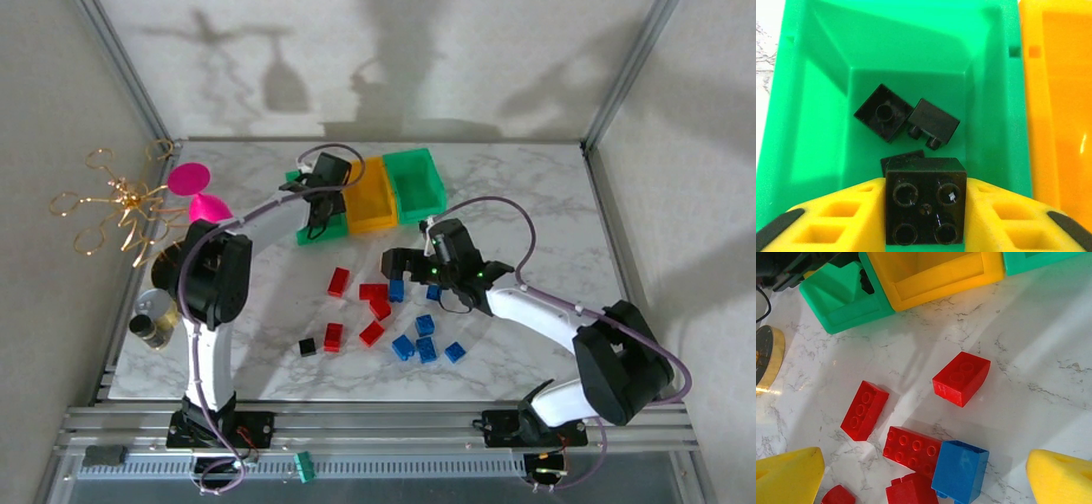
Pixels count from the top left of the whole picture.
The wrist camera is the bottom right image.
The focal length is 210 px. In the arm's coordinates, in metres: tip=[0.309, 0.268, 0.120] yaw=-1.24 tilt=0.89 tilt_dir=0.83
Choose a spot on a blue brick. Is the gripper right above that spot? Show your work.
Blue brick: at (959, 470)
Where the gripper would land: (976, 454)
Offset right in the image ≈ -0.013 m
Offset up in the image ≈ -0.011 m
Image right, in the arm's axes = (cos(yaw), sin(yaw)) = (cos(-1.24), sin(-1.24)) = (0.325, -0.946)
Image up, in the arm's axes = (-sin(yaw), cos(yaw)) = (0.946, 0.325)
Move = offset right * image right + offset up * image up = -0.013 * (0.325, -0.946) + (-0.011) * (0.946, 0.325) = (-0.015, 0.009) m
Target = tip + move = (0.309, 0.268) + (-0.015, 0.009) = (0.294, 0.277) m
Length of the move = sqrt((-0.015)^2 + 0.009^2) = 0.017 m
Lined up (within 0.02 m)? 0.017 < 0.02, so yes
